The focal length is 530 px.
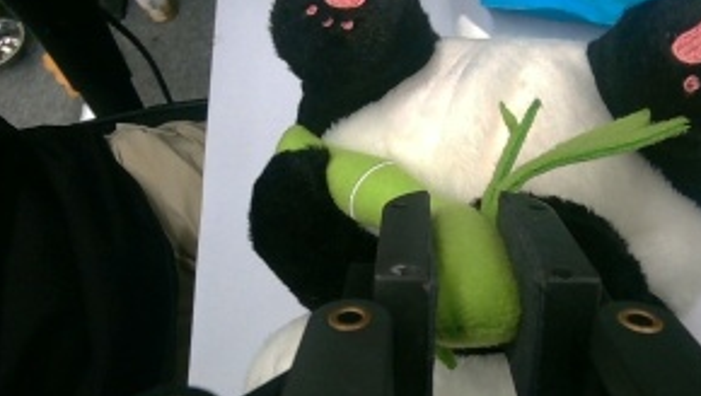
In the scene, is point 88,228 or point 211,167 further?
point 88,228

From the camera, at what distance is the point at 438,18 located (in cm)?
34.5

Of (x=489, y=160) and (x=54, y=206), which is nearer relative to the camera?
(x=489, y=160)

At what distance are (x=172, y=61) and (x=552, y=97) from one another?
123.2 centimetres

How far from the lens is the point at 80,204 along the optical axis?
15.46 inches

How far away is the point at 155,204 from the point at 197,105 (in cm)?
16.8

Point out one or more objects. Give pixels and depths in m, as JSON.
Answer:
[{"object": "green bamboo stalk", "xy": [467, 261], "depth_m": 0.091}]

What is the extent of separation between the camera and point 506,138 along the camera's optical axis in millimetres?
132

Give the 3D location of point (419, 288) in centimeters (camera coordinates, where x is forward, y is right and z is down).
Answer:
(7.4, 1.0, 1.3)

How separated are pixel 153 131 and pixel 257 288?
0.232 metres

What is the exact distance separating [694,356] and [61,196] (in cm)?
41.1

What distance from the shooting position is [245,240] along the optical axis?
1.012 feet

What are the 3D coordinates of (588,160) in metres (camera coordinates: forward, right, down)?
(0.119, 0.057, -0.009)

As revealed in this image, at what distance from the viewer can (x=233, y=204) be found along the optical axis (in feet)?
1.046

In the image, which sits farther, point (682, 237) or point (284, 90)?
point (284, 90)

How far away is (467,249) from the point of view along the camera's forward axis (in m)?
0.094

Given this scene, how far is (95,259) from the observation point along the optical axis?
37.8 cm

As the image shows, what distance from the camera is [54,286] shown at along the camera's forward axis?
1.176 ft
